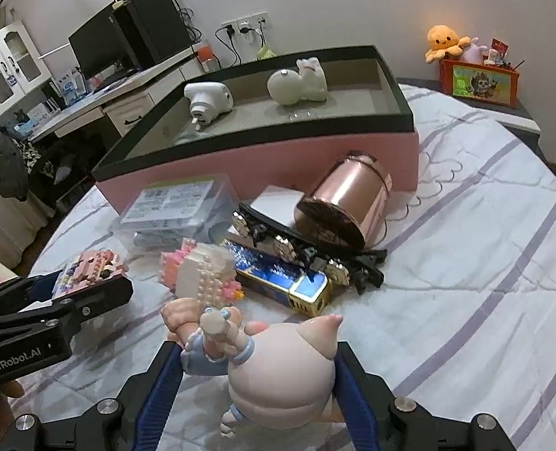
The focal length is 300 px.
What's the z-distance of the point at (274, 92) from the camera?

It's 13.2 in away.

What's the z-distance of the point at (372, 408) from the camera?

It's 2.7 in away.

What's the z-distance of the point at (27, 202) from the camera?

It's 72.3 in away.

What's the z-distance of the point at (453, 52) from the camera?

It's 33.2 in away.

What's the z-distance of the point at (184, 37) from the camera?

It's 48.8 in away.

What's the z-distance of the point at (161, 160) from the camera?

It's 9.0 in away.

